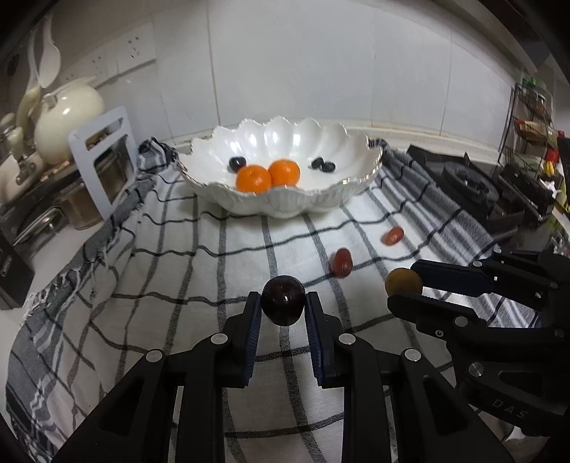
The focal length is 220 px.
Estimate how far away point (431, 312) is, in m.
0.09
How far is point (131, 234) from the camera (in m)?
0.25
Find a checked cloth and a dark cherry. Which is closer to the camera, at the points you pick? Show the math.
Checked cloth: at (173, 264), depth ~ 21.9 cm
Dark cherry: at (284, 291), depth ~ 11.4 cm
Comparison: 11.4 < 21.9
Closer: dark cherry
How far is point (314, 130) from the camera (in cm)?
37.4
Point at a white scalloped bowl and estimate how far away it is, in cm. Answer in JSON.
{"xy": [264, 143], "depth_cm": 38.1}
